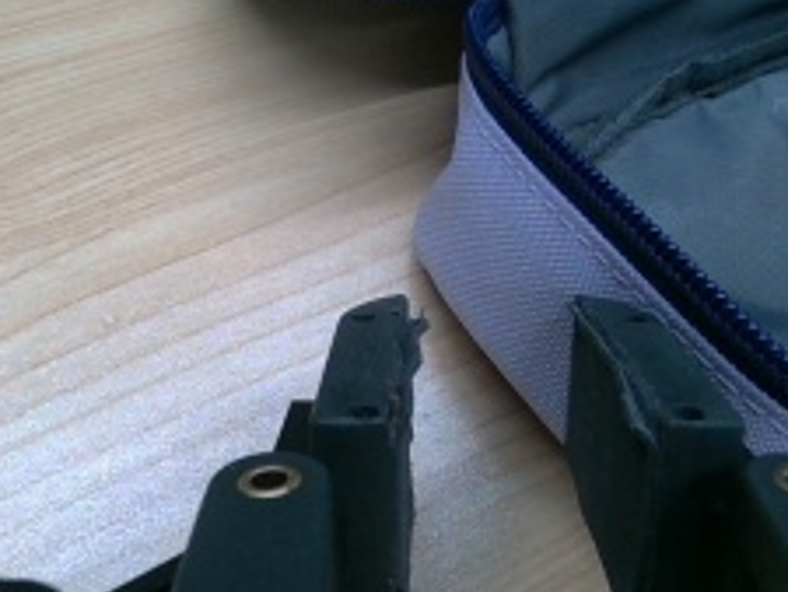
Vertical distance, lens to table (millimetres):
115
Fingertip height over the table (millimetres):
18
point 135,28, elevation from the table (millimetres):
0
